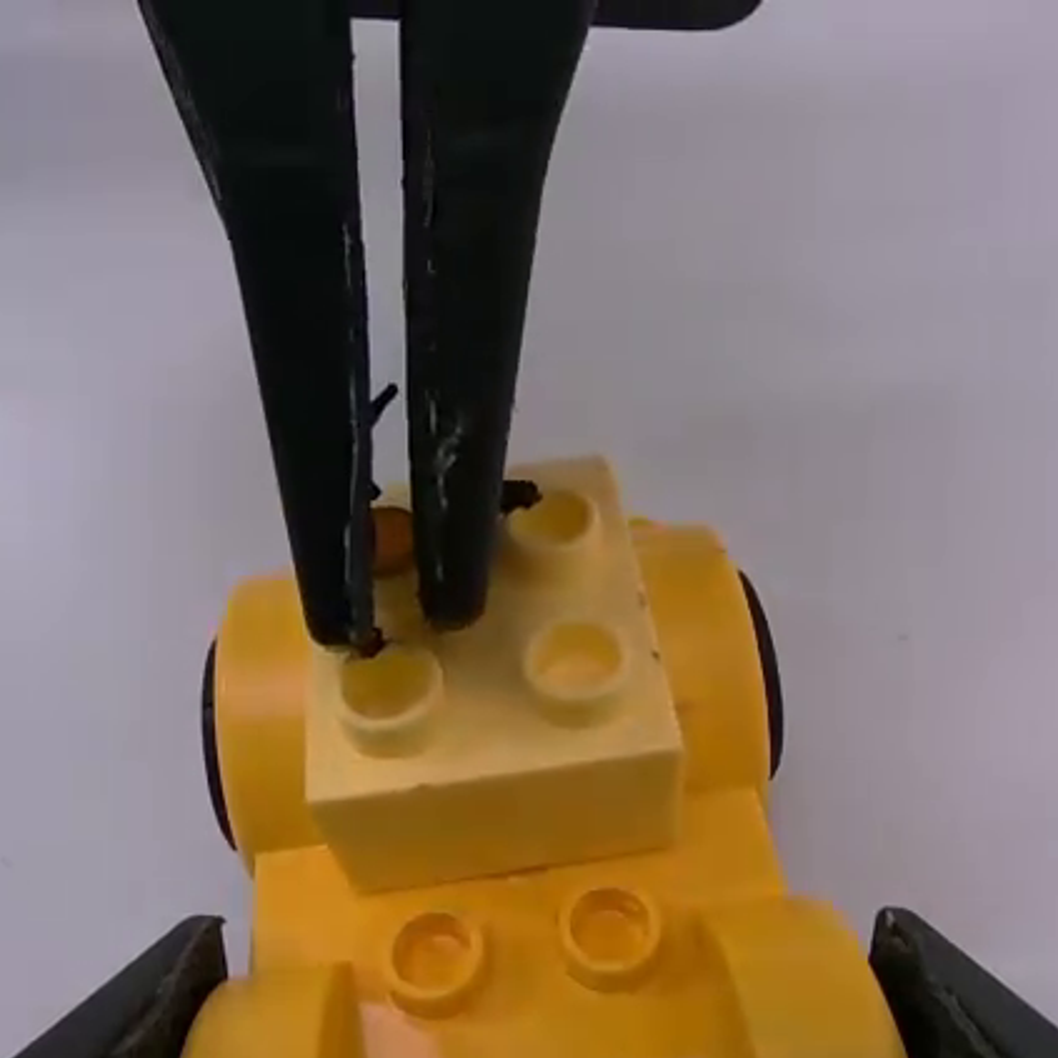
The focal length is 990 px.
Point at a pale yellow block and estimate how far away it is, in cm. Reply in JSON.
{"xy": [498, 814], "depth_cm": 8.6}
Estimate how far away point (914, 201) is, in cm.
21.9
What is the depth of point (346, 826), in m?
0.085
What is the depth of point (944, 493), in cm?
15.7
